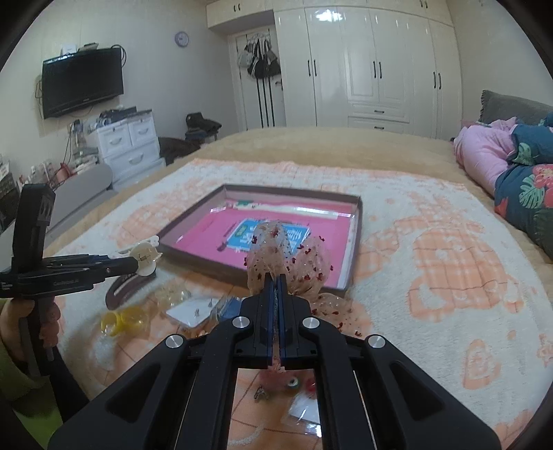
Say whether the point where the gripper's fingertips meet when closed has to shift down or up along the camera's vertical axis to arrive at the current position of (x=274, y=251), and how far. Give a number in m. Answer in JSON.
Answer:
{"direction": "up", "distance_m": 0.021}

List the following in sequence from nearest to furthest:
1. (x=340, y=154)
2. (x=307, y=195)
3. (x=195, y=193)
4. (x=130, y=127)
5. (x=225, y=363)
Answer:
1. (x=225, y=363)
2. (x=307, y=195)
3. (x=195, y=193)
4. (x=340, y=154)
5. (x=130, y=127)

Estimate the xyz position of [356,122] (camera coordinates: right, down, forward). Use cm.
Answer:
(100.7, -128.2, 223.6)

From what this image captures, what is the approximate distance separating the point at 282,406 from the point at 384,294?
171 mm

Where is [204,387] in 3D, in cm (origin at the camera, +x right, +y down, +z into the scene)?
(-2.0, 4.5, 4.5)

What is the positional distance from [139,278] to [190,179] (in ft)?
1.489

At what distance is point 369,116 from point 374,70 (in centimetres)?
61.0

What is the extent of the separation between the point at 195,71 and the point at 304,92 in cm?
144.2

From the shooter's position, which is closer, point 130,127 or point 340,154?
point 340,154

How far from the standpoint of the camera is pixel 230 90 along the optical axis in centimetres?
286.8

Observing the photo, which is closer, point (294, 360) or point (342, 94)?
point (294, 360)

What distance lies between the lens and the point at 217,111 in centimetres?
269.3

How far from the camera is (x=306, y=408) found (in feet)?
0.400

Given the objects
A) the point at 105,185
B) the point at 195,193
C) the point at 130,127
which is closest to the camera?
the point at 195,193

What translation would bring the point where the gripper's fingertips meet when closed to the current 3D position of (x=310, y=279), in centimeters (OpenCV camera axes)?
(2.4, 0.0, 1.5)

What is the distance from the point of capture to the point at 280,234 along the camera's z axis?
145 millimetres

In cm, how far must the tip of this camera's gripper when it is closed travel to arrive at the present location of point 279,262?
1.5

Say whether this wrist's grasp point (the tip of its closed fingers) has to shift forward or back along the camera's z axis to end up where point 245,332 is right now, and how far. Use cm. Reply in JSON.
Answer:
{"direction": "back", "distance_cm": 5.6}

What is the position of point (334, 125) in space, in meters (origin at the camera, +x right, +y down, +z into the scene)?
(0.742, -1.270, 2.348)

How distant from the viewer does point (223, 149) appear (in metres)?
1.008

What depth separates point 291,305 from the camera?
0.093 m

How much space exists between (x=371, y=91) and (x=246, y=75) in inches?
77.33

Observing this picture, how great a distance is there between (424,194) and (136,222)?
0.716 m

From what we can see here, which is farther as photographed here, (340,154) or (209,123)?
(209,123)

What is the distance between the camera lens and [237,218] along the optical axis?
408 mm

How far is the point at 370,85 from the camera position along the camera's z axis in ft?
6.273

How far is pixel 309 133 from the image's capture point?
1254 mm
